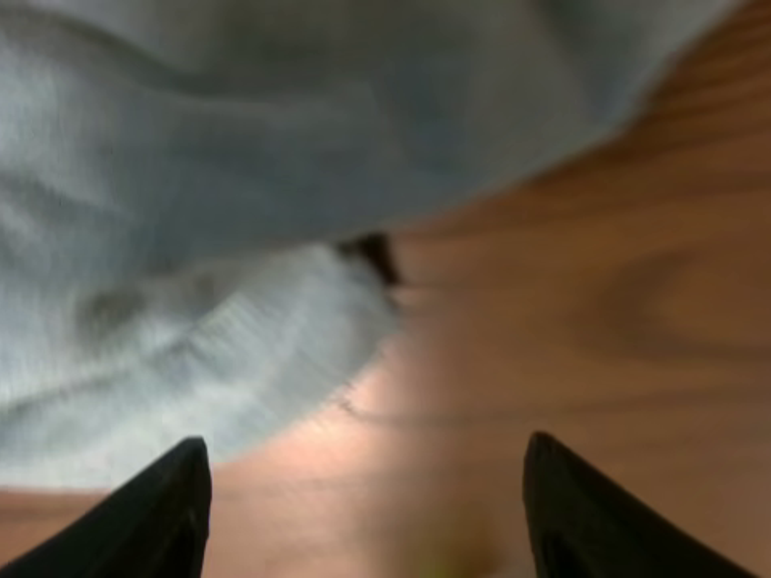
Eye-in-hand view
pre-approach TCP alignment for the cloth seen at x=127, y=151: left: 2.5 inches / up: 1.8 inches
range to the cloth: 5.4 inches
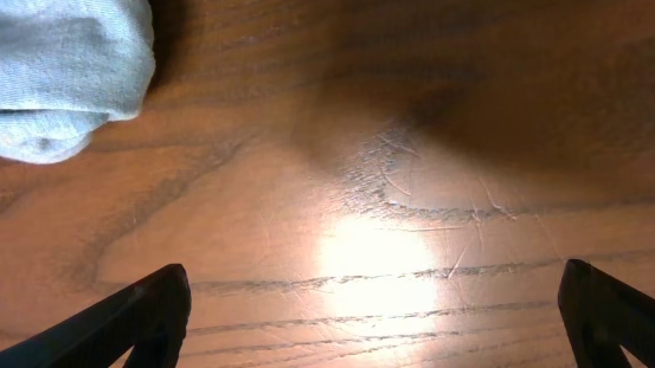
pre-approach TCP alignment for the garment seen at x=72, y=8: left: 3.9 inches / up: 2.5 inches
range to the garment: 4.9 inches
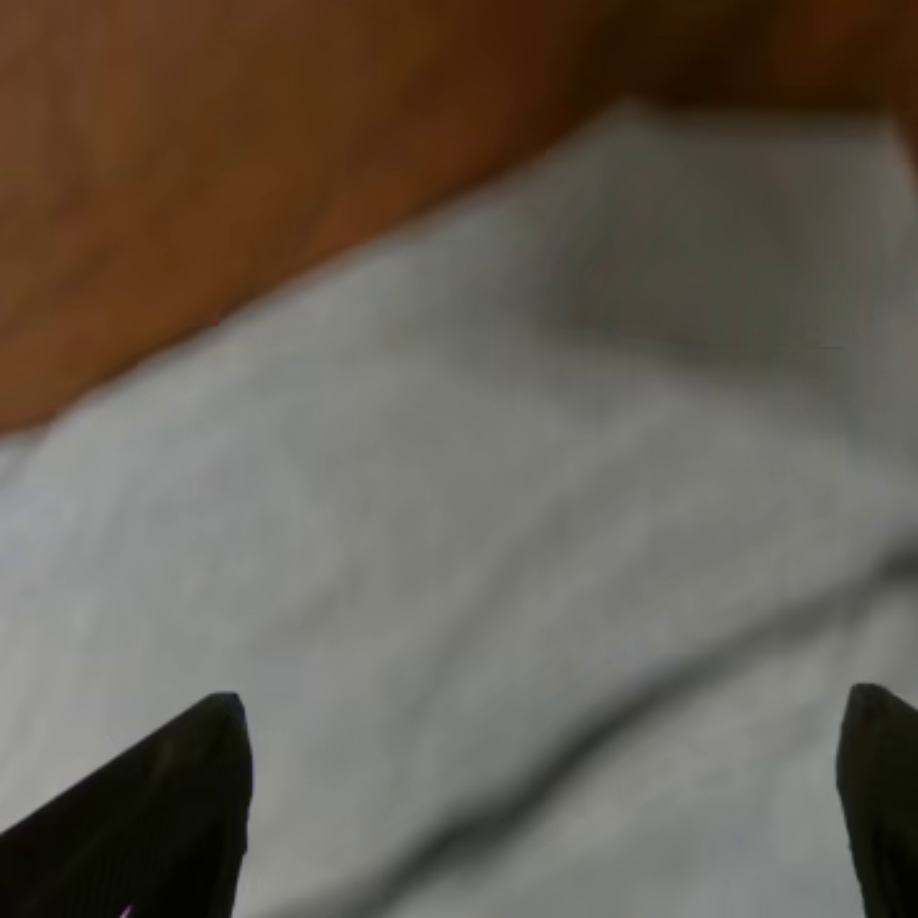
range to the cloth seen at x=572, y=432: 7.4 inches
